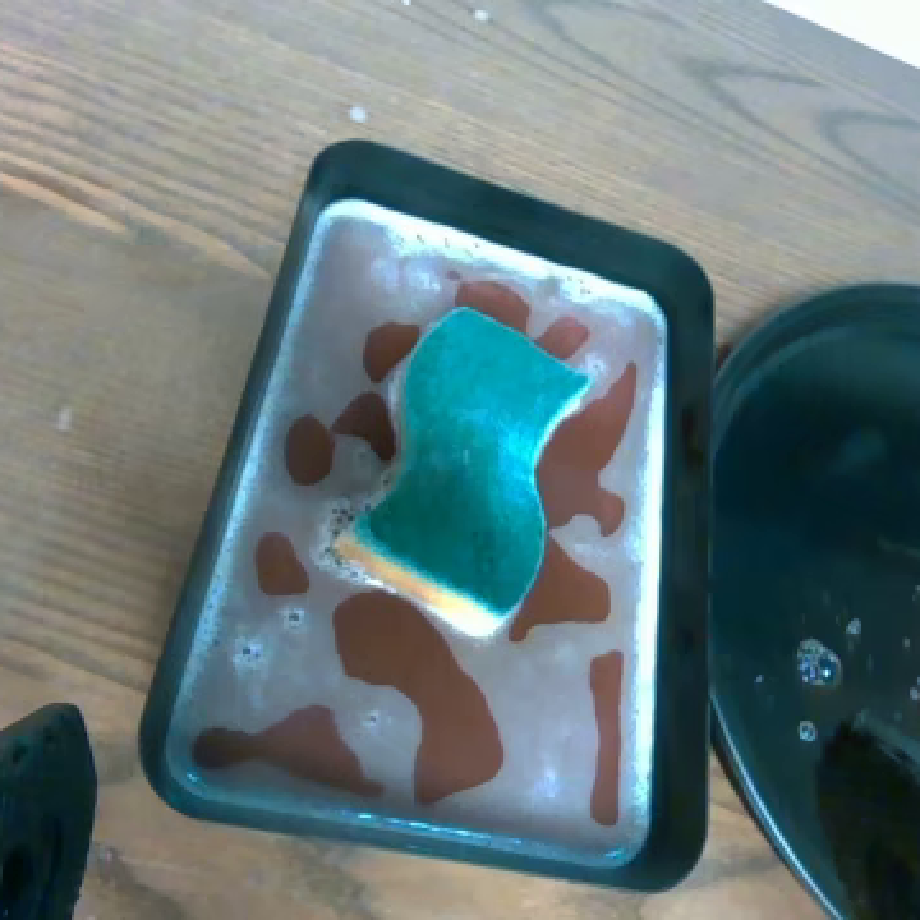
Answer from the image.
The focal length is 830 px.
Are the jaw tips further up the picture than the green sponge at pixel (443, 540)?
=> No.
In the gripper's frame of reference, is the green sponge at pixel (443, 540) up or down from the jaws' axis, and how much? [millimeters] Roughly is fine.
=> Go 82 mm down.
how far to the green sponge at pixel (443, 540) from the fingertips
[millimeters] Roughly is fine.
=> 199 mm away.
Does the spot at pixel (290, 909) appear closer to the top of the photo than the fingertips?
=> No.
